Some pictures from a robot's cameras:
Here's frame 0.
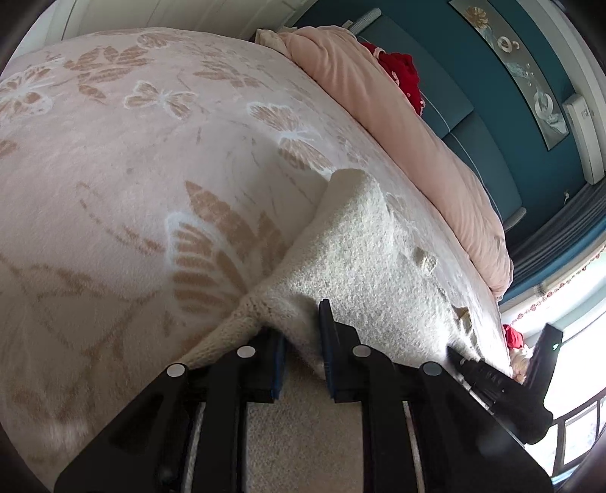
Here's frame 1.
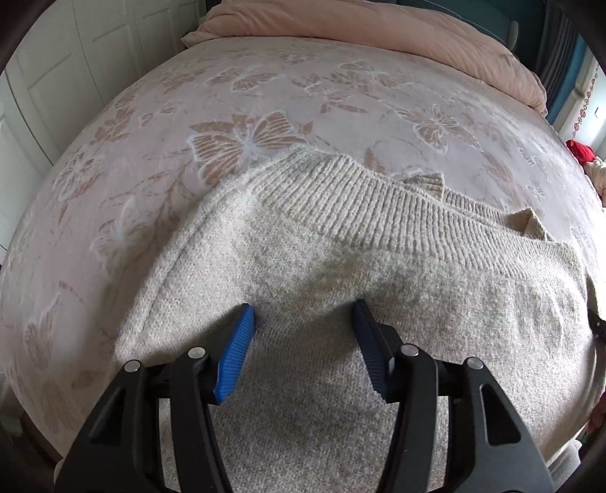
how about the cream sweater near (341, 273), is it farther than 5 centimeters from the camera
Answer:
Yep
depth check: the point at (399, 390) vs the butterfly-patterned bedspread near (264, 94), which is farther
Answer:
The butterfly-patterned bedspread near (264, 94)
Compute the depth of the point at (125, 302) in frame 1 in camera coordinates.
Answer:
~12.8 centimeters
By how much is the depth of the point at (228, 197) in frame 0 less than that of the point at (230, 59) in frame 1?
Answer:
24.4 centimeters
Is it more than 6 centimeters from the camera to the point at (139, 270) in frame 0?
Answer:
Yep
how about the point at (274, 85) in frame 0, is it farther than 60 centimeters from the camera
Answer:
Nope
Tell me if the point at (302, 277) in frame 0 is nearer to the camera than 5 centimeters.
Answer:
Nope
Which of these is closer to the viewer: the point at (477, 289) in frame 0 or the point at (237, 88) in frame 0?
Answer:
The point at (237, 88) in frame 0
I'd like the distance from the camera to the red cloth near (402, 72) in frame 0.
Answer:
~78.4 centimeters
